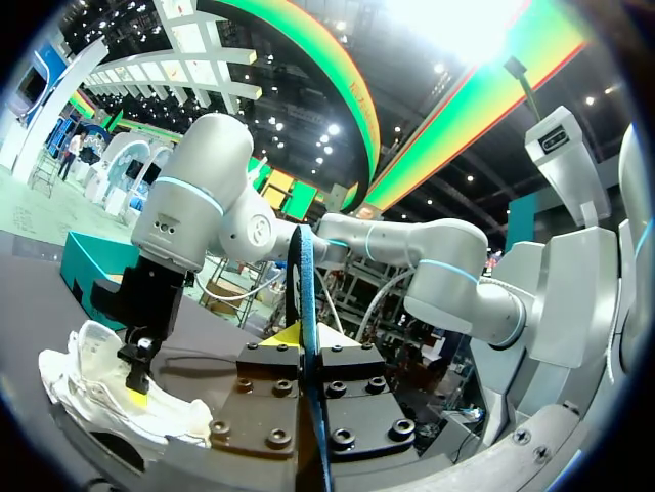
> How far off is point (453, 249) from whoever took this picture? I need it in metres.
Approximately 0.299 m.
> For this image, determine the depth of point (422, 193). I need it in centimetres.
That's 578.2 cm.
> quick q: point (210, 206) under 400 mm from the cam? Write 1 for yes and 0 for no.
1
